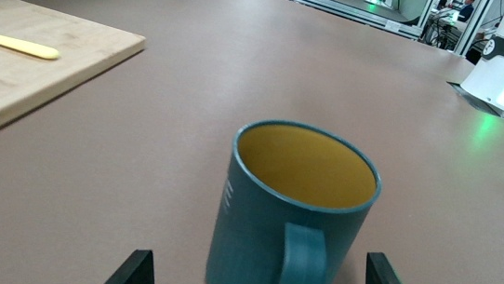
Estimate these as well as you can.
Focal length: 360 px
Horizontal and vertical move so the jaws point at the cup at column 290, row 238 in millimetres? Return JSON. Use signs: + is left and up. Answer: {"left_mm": -13, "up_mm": 15}
